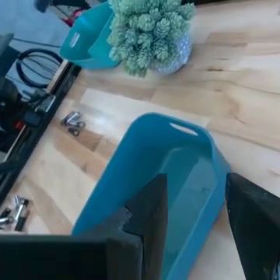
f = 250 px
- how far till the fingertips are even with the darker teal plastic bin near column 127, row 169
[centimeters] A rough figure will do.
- 22 centimeters more.
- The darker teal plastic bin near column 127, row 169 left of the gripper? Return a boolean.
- true
